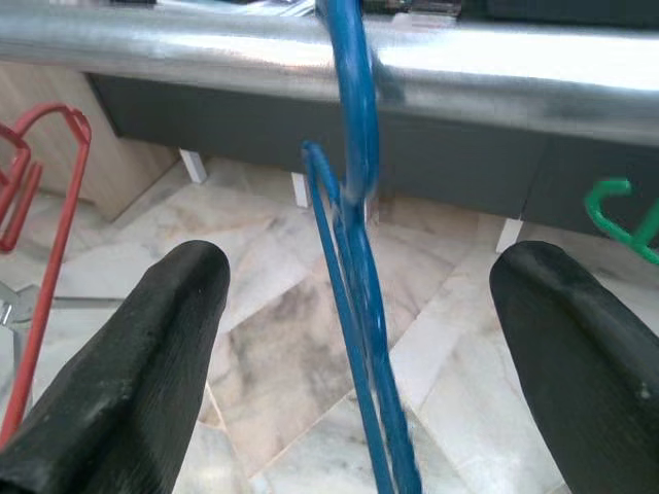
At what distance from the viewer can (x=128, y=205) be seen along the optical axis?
125.1 centimetres

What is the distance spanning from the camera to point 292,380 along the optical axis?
0.860 m

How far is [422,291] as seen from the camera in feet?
3.207

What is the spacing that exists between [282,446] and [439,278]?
0.514m

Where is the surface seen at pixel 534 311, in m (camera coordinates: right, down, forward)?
(0.041, 0.012, 0.084)

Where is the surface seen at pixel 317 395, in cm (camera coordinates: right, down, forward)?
(-3.1, 29.2, 83.5)

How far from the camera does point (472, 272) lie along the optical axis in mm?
1005

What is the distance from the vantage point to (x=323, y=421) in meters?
0.802

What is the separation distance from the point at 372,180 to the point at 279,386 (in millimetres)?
833

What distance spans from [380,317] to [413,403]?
2.589 feet

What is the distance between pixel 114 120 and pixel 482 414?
1152 millimetres

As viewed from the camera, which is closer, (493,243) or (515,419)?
(515,419)

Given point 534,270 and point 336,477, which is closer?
point 534,270

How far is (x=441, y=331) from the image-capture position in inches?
35.74

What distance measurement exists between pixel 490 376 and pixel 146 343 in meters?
0.880

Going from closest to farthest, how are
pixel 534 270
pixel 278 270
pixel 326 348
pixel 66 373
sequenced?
1. pixel 66 373
2. pixel 534 270
3. pixel 326 348
4. pixel 278 270

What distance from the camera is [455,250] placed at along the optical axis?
3.454 ft

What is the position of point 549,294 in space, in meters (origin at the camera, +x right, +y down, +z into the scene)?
(0.042, 0.008, 0.080)

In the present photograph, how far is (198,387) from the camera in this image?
0.272ft

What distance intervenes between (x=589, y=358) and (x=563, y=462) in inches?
0.97

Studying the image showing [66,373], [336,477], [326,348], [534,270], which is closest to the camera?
[66,373]

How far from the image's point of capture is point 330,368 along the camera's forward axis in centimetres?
87.1

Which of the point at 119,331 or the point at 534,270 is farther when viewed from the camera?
the point at 534,270
